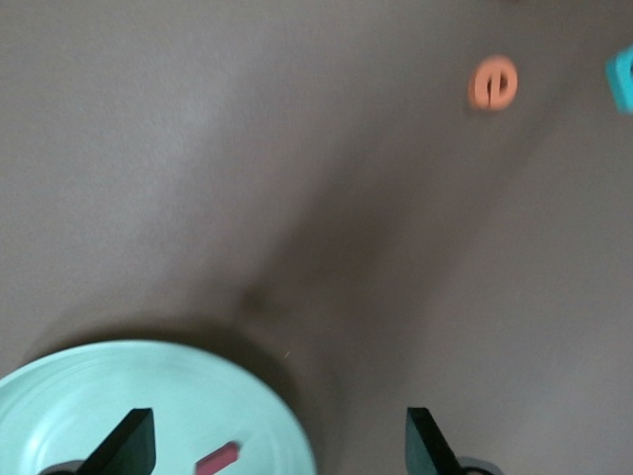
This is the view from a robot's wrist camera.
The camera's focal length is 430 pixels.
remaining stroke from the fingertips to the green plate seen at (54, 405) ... 6 cm
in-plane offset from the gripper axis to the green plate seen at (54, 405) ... 13 cm to the left, 2 cm down
